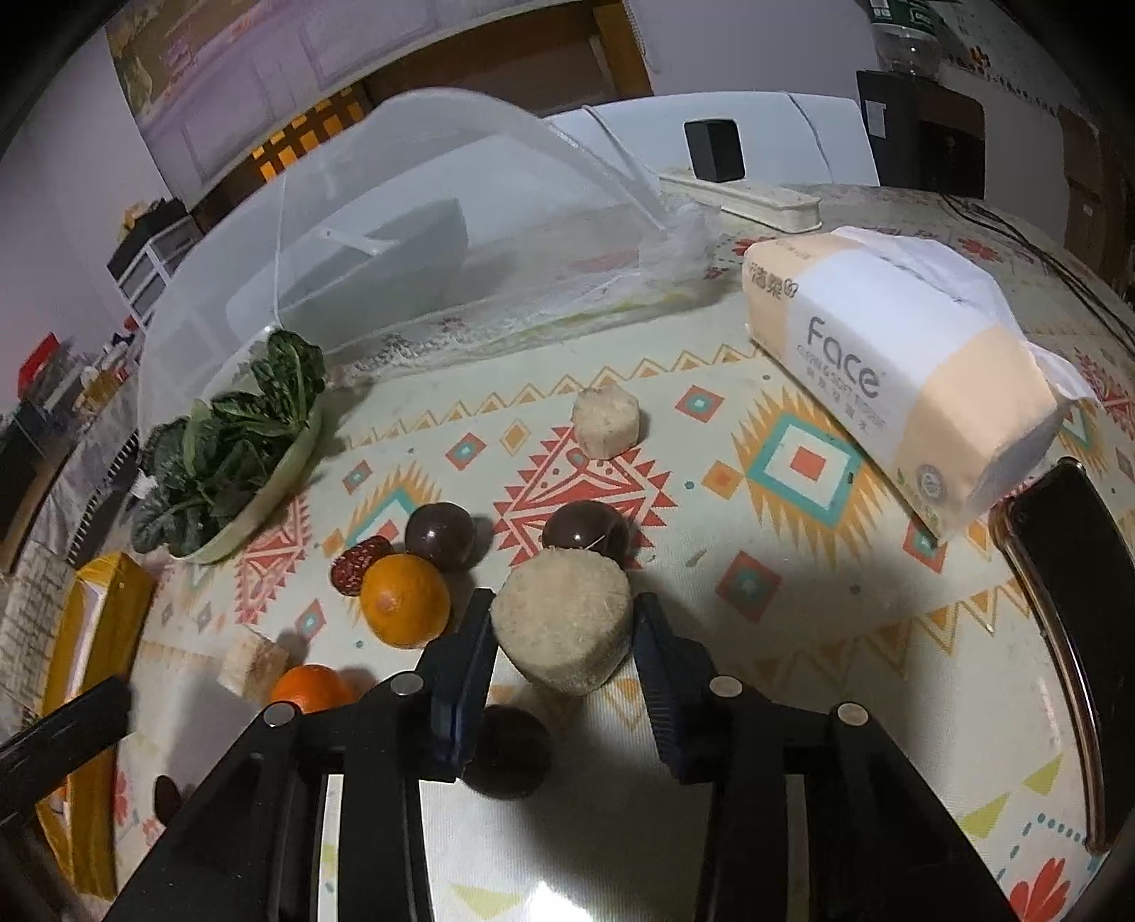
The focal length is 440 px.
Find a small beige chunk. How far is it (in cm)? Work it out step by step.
Pixel: (607, 420)
Edges: (590, 387), (623, 453)
Size in the image = √((623 − 590)² + (453 − 387)²) = 74 px
Real size ≈ 3.1 cm
Depth = focal length × real size ÷ size in the image = 440 × 3.1 ÷ 74 = 18.4 cm
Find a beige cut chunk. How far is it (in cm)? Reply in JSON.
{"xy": [565, 628], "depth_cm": 10.3}
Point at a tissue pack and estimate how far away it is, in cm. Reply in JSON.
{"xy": [901, 369], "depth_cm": 9.9}
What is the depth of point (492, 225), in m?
0.236
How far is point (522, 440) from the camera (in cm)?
20.3
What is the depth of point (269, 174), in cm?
95.6
